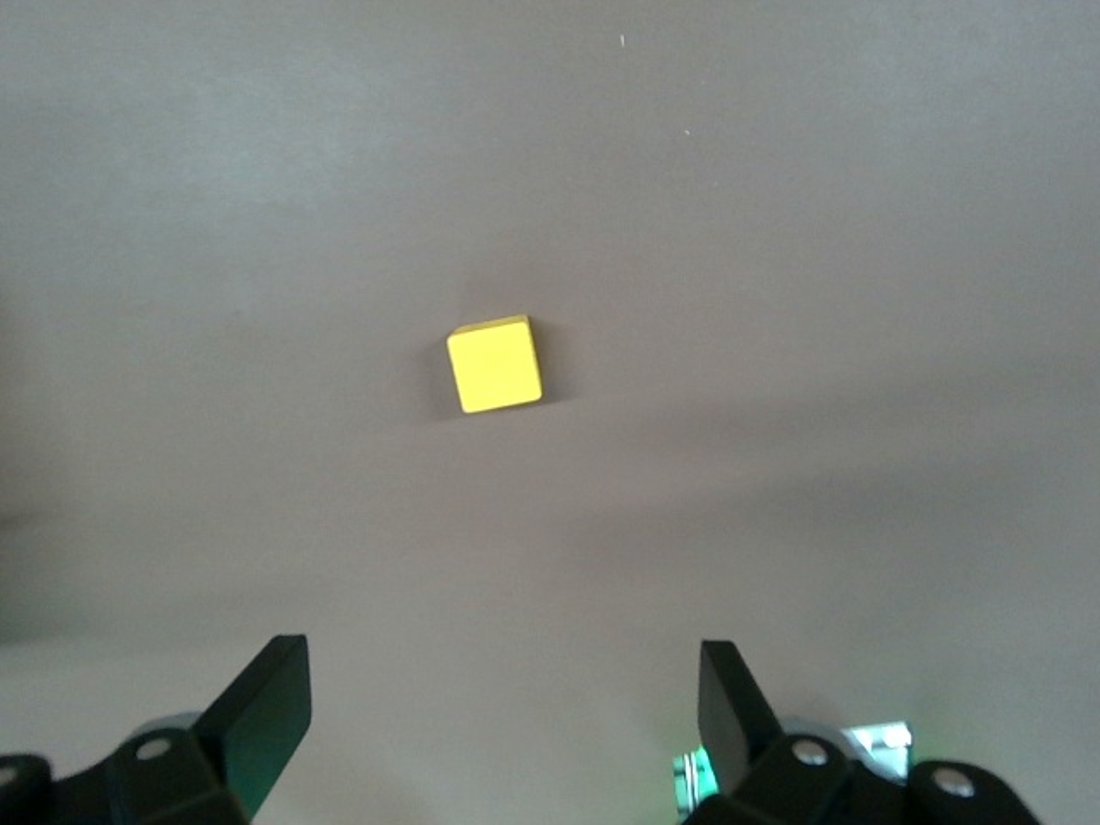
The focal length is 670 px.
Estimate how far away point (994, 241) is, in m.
0.440
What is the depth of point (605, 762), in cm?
52.9
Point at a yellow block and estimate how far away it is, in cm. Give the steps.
Location: (494, 361)
Edges: (486, 321), (502, 406)
Size in pixels = √((502 − 486)² + (406 − 321)²) = 86 px
Real size ≈ 5.2 cm
Depth = focal length × real size / size in pixels = 670 × 5.2 / 86 = 40.5 cm
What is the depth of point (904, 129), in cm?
42.3
